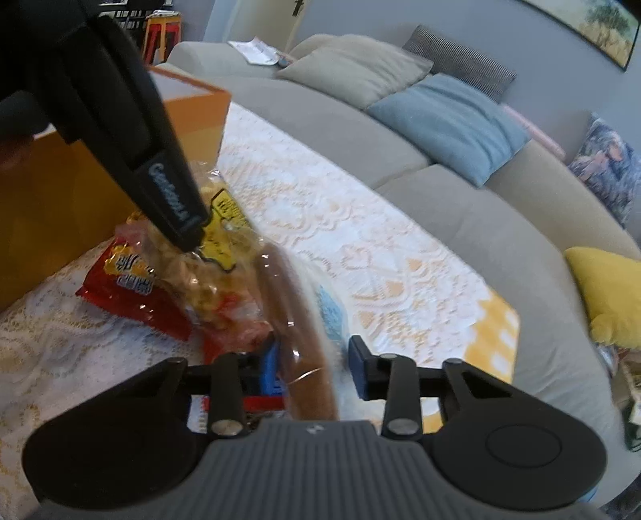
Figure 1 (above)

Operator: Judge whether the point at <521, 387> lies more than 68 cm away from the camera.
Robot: No.
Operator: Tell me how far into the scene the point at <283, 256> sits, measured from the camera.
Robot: 13.7 cm.
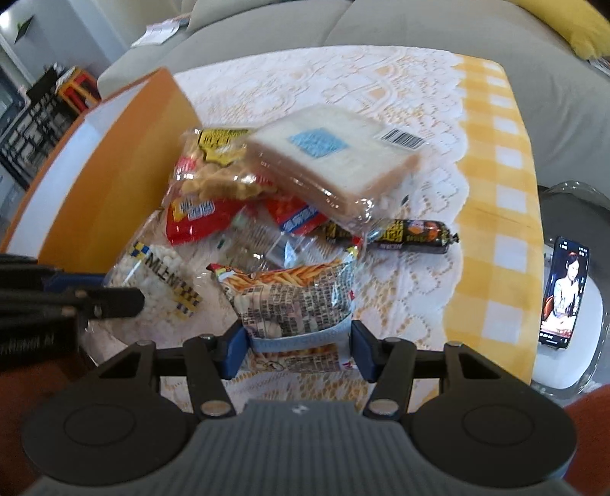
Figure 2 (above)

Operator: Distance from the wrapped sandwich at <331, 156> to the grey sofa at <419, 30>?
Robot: 44.9 cm.
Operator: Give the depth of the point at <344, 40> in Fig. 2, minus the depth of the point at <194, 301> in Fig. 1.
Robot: 27.3 cm.
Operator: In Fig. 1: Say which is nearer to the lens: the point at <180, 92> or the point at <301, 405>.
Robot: The point at <301, 405>.
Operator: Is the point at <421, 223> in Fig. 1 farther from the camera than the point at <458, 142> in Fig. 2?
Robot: Yes.
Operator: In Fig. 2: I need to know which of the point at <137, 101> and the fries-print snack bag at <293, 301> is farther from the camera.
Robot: The point at <137, 101>.
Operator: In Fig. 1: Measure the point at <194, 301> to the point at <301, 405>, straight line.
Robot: 9.1 cm.
